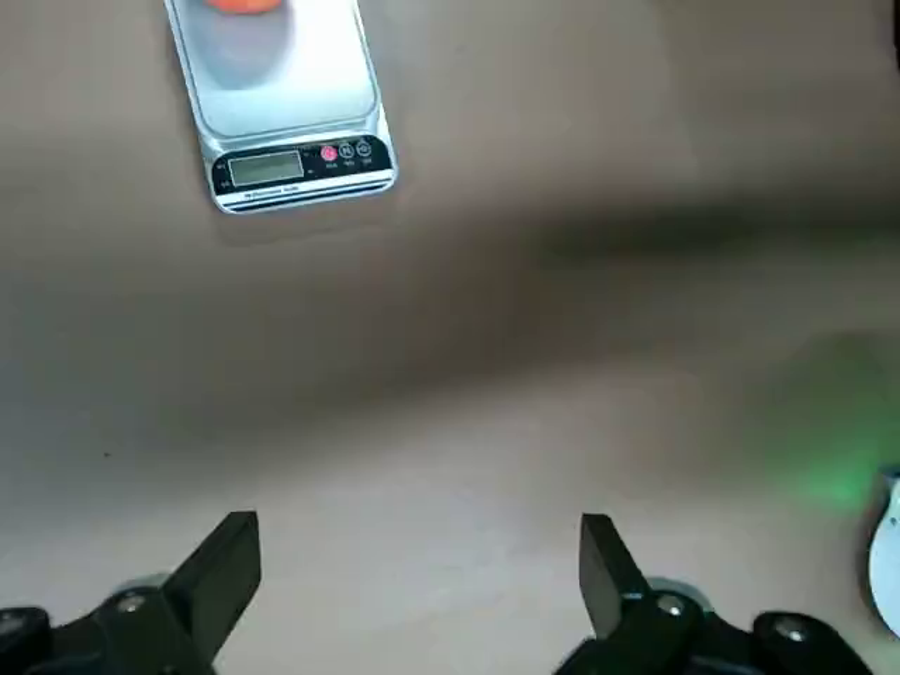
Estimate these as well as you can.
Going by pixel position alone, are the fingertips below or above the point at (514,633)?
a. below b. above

b. above

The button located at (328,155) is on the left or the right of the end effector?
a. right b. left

b. left

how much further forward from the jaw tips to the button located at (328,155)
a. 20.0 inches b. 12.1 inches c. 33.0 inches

b. 12.1 inches

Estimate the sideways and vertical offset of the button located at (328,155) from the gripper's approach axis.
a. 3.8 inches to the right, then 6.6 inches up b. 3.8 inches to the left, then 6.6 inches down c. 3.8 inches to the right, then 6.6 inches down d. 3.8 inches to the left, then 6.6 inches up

d. 3.8 inches to the left, then 6.6 inches up

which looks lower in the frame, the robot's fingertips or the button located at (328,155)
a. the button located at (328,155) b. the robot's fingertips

b. the robot's fingertips

